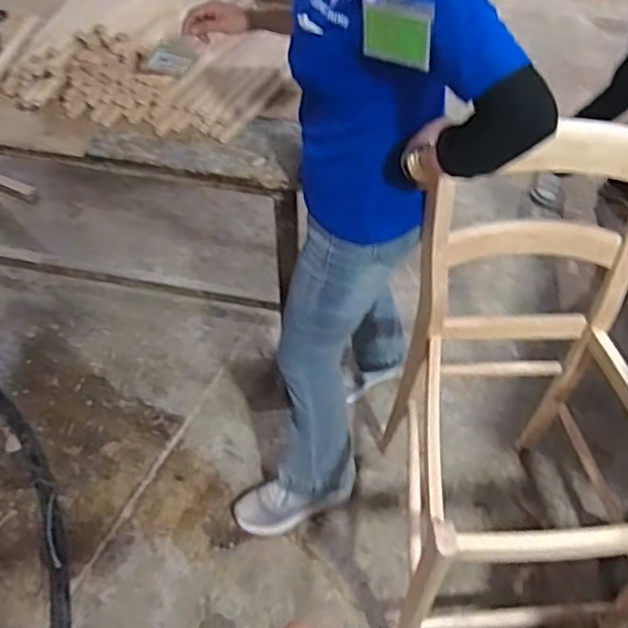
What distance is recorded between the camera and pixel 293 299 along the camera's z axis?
1209mm

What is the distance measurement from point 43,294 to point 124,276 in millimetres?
223

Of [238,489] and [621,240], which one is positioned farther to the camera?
[238,489]

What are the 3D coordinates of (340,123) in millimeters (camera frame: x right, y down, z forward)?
(40, -289, 956)

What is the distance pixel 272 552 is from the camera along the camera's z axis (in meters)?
1.556

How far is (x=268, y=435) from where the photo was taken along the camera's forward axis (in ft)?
5.747

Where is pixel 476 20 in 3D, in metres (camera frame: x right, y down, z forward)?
(0.185, -0.336, 0.694)

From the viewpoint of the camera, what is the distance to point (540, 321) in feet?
4.141

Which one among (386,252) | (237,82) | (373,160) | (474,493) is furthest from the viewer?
(474,493)

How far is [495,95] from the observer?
2.458ft

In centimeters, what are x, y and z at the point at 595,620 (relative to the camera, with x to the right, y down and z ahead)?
(59.9, 64.1, 142.7)

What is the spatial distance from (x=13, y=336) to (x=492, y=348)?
1.325 m

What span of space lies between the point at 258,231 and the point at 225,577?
105.6 cm

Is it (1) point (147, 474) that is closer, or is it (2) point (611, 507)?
(2) point (611, 507)

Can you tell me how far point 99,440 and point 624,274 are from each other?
129.2cm

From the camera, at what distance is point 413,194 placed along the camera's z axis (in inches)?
40.42

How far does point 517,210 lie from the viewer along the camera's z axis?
228.2 cm

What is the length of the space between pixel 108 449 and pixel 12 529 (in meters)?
0.247

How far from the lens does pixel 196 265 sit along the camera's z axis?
220.8cm

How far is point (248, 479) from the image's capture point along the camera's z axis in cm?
167.7

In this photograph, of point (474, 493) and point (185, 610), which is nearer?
point (185, 610)

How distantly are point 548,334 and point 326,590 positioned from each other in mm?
744

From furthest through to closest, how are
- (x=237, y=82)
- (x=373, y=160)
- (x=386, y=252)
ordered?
1. (x=237, y=82)
2. (x=386, y=252)
3. (x=373, y=160)
